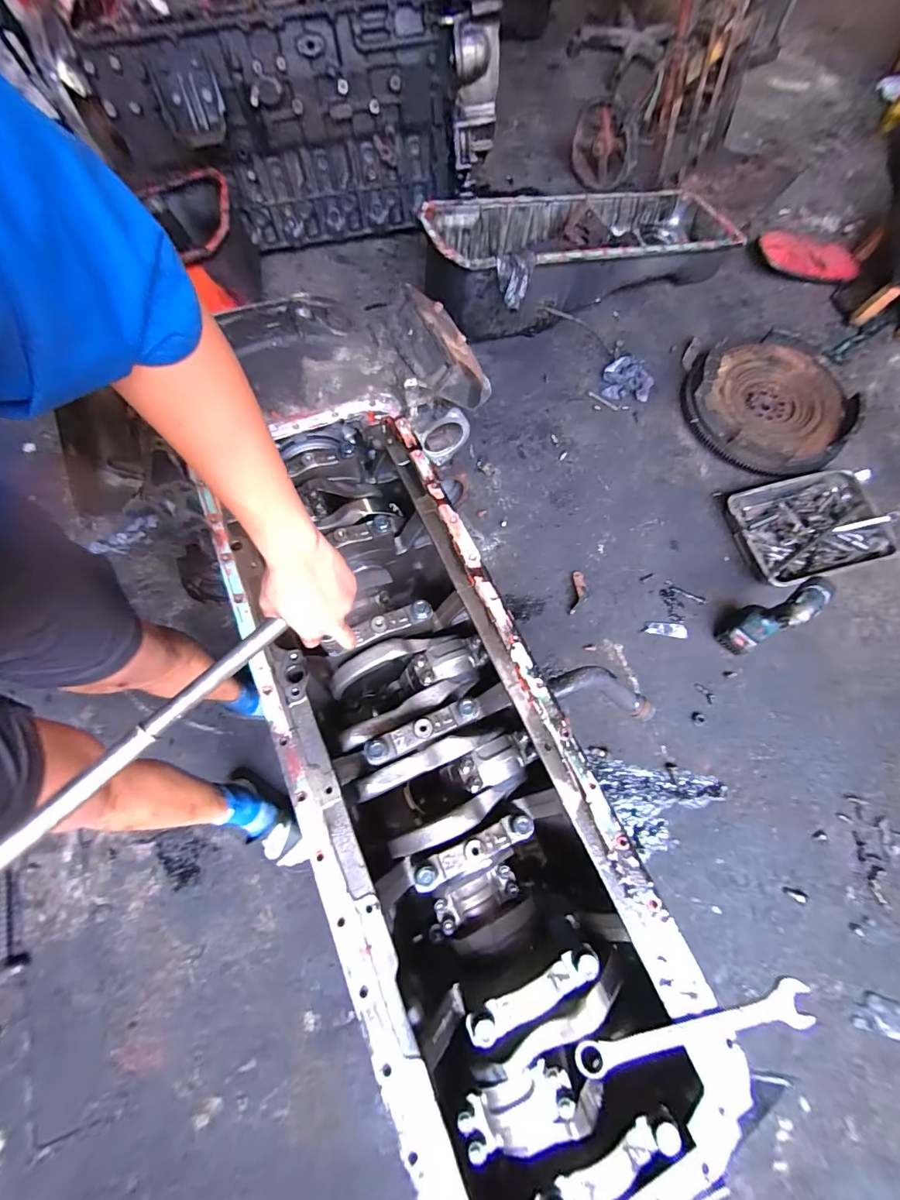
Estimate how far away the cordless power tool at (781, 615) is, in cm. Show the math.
Edge pixels: (719, 644), (832, 586)
True span parallel to the image plane: about 30.0 cm
Span in the image = sqrt((832 - 719)^2 + (644 - 586)^2) = 127 px
Focal length: about 440 px
Distance from the camera = focal length * true span / span in the image = 440 * 30.0 / 127 = 103.9 cm
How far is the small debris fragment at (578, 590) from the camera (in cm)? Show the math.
Edge pixels: (575, 571), (571, 614)
True span parallel to the image plane: about 11.9 cm
Span in the image = sqrt((575 - 571)^2 + (614 - 571)^2) = 43 px
Distance from the camera = focal length * true span / span in the image = 440 * 11.9 / 43 = 121.8 cm
